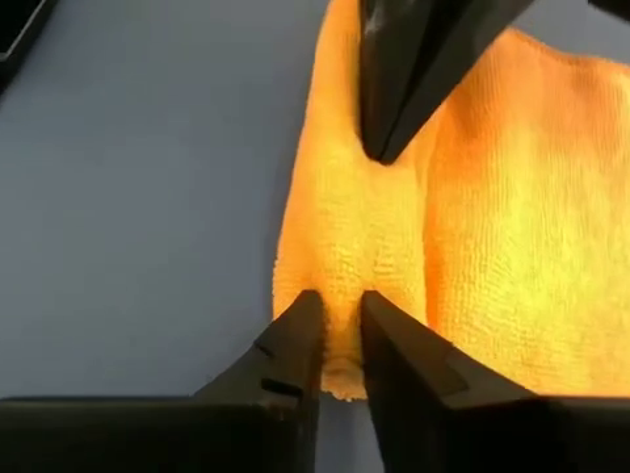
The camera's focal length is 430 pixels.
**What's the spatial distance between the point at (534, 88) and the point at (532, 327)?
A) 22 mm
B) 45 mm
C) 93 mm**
C

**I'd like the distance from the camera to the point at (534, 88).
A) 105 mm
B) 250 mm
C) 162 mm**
C

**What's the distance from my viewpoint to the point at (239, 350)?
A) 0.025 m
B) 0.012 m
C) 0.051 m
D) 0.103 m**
D

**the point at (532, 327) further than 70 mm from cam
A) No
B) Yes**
B

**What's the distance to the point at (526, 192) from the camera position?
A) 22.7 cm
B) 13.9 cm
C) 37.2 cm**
B

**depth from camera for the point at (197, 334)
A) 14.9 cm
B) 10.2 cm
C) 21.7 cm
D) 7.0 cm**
B

